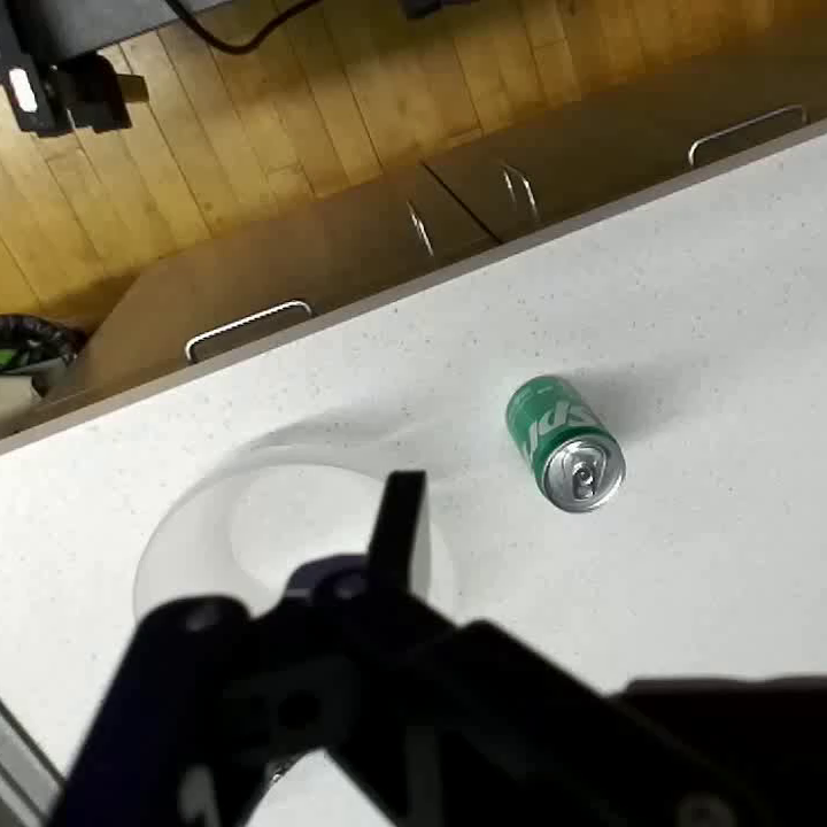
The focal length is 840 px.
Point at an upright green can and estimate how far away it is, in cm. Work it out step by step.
Pixel: (563, 441)
Edge pixels: (530, 470), (597, 416)
Apparent span = √((597 − 530)² + (470 − 416)²) = 86 px
Actual span ≈ 5.6 cm
Distance = focal length × actual span / apparent span = 840 × 5.6 / 86 = 54.7 cm
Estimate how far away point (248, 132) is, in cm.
125.4
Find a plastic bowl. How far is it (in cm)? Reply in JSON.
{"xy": [276, 524], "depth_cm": 60.1}
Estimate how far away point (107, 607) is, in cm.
59.4
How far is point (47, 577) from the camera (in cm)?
57.5
